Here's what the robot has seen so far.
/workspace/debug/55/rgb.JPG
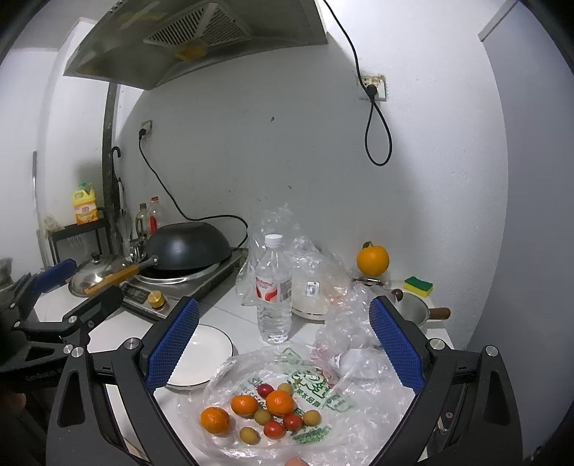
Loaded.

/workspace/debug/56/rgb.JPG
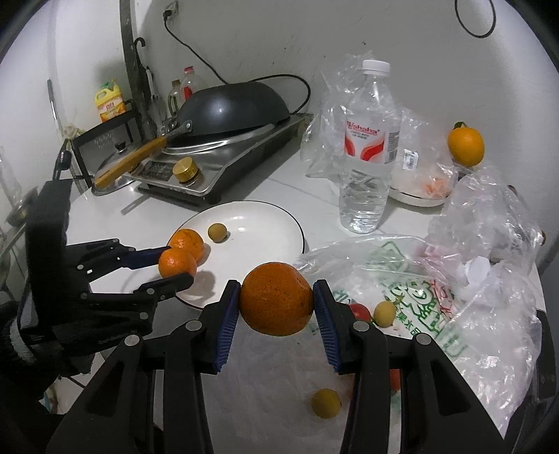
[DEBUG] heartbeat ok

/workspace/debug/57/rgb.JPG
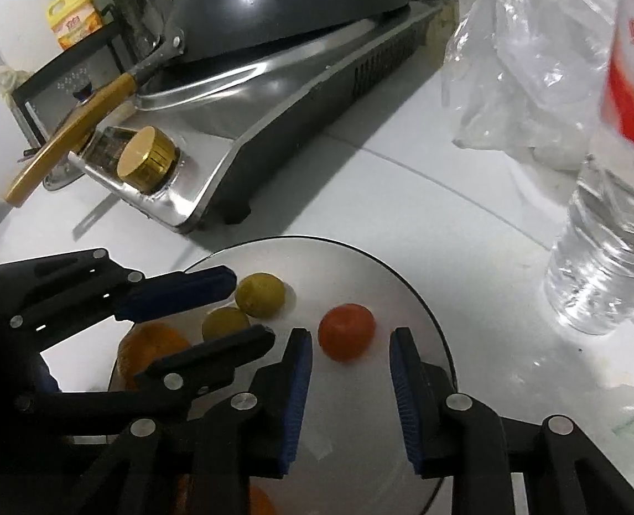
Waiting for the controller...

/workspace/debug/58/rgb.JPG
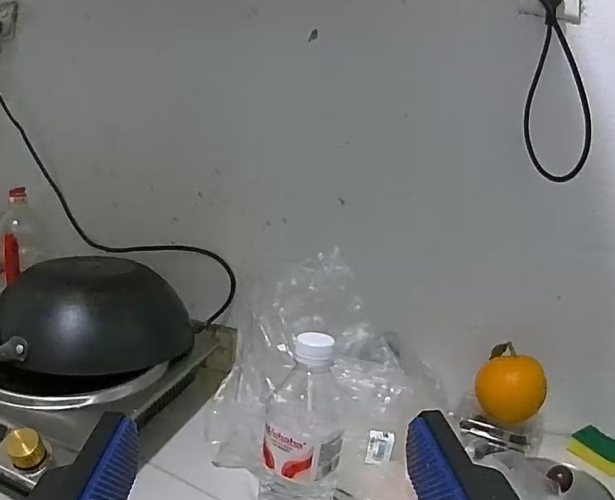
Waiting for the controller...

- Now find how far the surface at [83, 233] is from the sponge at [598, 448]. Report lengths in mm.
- approximately 917 mm
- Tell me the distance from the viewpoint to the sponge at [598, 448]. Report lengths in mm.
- approximately 593 mm
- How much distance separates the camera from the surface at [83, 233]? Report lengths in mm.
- approximately 863 mm
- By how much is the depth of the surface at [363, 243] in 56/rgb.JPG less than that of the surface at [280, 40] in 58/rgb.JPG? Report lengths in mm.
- 484 mm
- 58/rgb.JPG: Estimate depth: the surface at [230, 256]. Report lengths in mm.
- approximately 785 mm
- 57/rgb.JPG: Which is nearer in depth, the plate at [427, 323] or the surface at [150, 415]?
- the surface at [150, 415]
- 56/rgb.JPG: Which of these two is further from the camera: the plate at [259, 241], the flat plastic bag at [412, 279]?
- the plate
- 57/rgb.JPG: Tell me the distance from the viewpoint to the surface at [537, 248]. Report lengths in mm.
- approximately 176 mm
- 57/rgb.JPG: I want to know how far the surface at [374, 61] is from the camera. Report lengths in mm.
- approximately 273 mm
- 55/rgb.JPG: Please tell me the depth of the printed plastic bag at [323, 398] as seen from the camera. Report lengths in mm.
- approximately 279 mm
